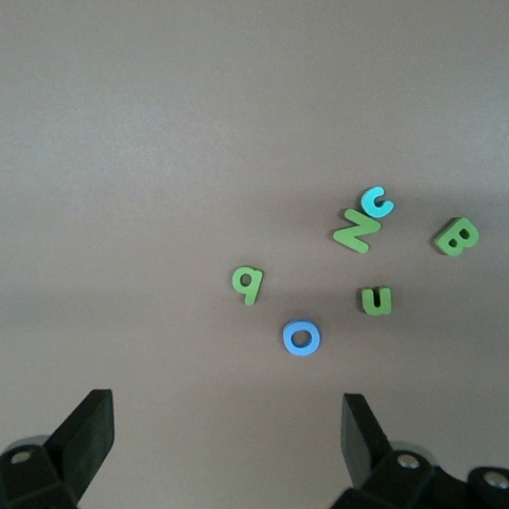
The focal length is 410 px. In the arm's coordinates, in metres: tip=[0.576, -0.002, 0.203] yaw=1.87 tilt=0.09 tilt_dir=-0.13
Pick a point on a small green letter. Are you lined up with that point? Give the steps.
Small green letter: pixel (248, 288)
Where the gripper would land: (250, 292)
Offset right in the picture ~ -0.001 m
Offset up in the picture ~ 0.003 m
Picture right, in the arm's axes = (cos(yaw), sin(yaw)) = (cos(1.87), sin(1.87)) = (-0.295, 0.956)
Picture up, in the arm's axes = (-sin(yaw), cos(yaw)) = (-0.956, -0.295)
Move = offset right * picture right + offset up * picture up = -0.001 * (-0.295, 0.956) + 0.003 * (-0.956, -0.295) = (-0.003, -0.002) m
Goal = tip + move = (0.576, -0.002) + (-0.003, -0.002) = (0.573, -0.004) m
Distance to move = sqrt((-0.003)**2 + (-0.002)**2) = 0.004 m
Lined up (within 0.02 m)? 0.004 < 0.02, so yes
